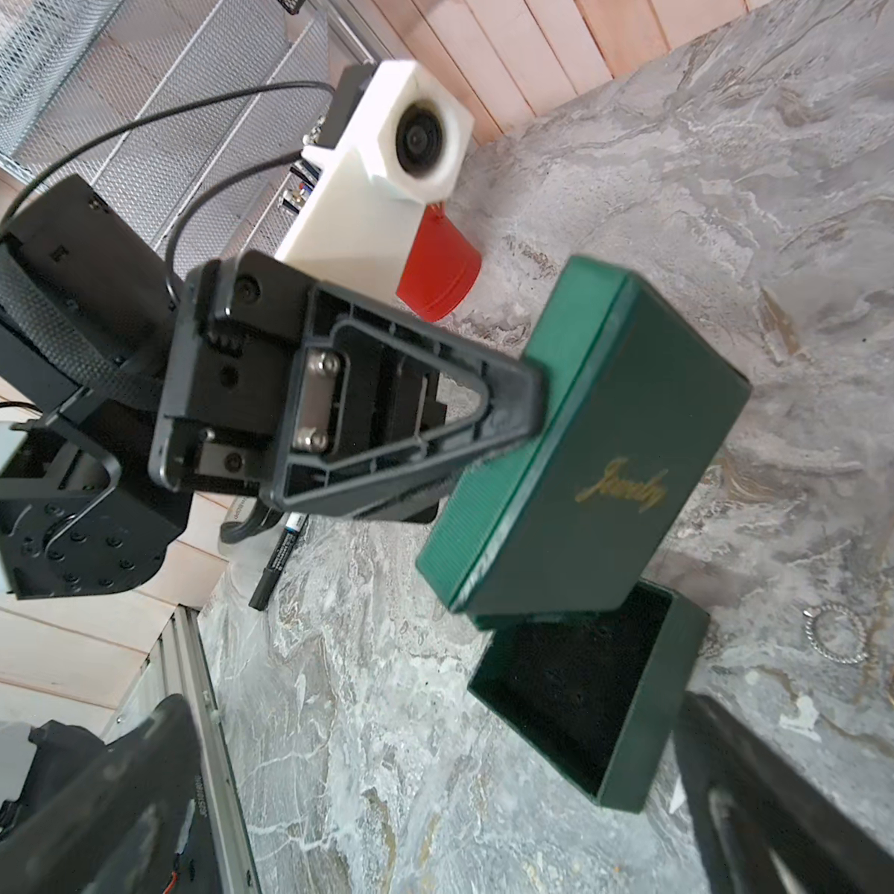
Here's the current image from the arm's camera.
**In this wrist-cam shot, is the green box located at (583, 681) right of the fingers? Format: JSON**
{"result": true}

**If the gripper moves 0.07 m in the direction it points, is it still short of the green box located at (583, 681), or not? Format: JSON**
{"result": true}

